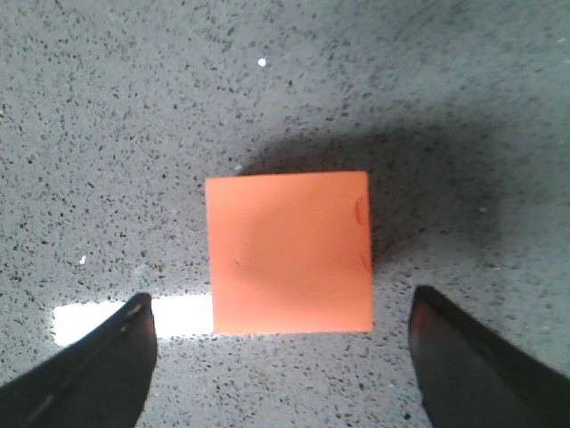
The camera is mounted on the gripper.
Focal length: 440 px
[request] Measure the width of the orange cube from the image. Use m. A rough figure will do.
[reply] 0.06
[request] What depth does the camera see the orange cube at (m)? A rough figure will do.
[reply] 0.16
